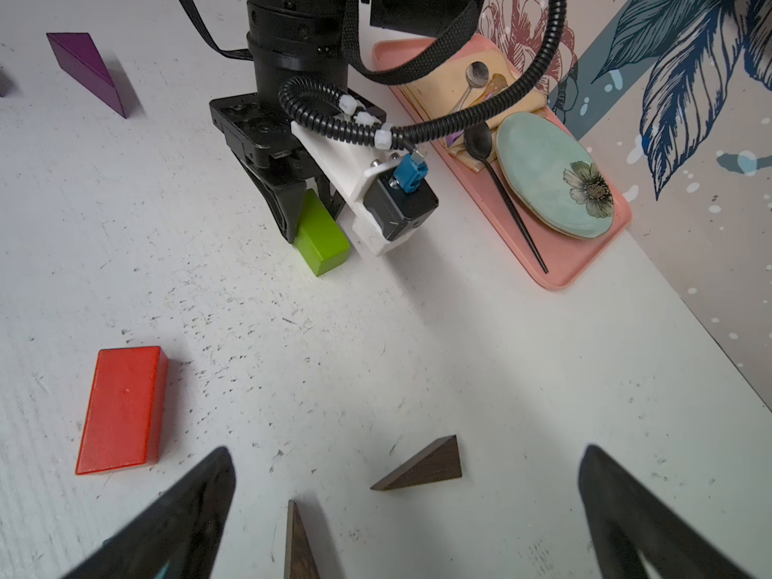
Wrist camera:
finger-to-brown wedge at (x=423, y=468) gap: 16.3 cm
